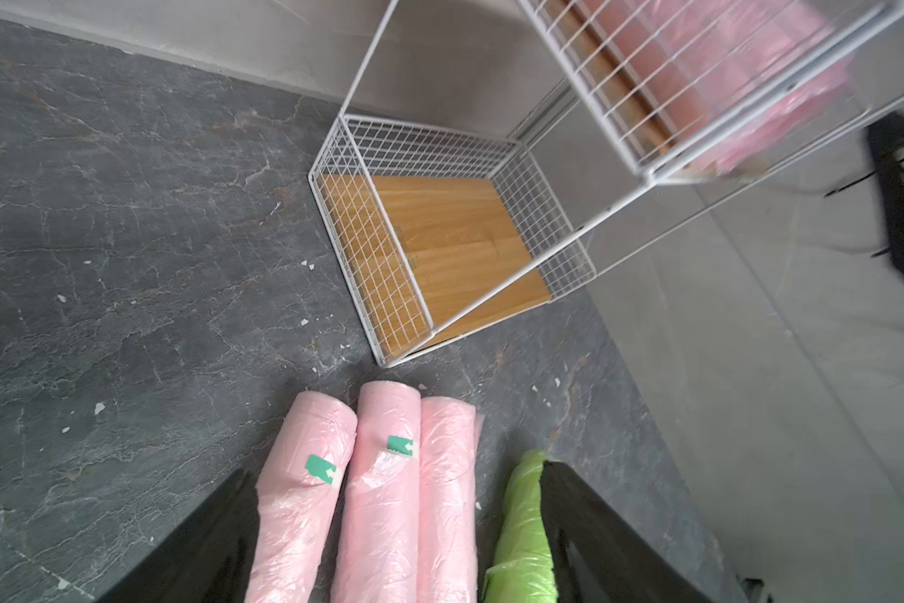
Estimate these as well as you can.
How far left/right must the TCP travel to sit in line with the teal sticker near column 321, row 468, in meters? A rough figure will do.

left 0.05 m

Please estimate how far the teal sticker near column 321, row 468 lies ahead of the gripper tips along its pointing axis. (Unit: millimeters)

83 mm

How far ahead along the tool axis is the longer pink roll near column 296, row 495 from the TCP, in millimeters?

67 mm

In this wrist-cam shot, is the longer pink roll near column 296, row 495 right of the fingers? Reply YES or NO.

NO

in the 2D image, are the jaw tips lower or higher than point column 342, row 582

higher

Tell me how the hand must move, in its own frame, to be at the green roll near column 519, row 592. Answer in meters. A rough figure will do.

right 0.08 m / down 0.21 m / forward 0.07 m

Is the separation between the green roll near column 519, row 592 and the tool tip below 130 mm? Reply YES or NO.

NO

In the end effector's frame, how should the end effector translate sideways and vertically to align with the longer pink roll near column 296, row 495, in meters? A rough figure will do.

left 0.06 m / down 0.10 m

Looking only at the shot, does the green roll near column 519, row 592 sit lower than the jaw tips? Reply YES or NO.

YES

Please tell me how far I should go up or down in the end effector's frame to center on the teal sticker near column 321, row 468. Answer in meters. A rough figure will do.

down 0.10 m

